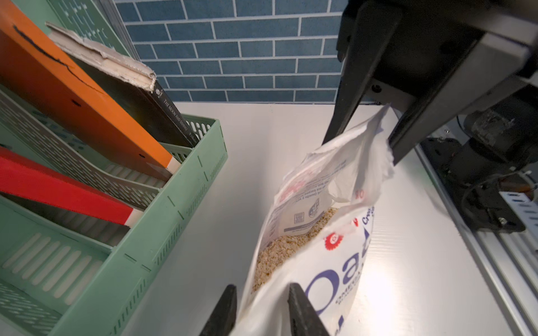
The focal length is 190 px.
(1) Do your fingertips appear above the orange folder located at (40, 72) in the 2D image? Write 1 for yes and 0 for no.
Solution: 0.
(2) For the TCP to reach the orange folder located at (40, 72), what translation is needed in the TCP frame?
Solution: 0.172 m left, 0.092 m up and 0.103 m forward, relative to the hand.
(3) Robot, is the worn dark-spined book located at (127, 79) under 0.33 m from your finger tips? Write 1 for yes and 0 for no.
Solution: 1
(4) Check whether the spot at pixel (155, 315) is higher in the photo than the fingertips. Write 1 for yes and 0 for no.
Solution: 0.
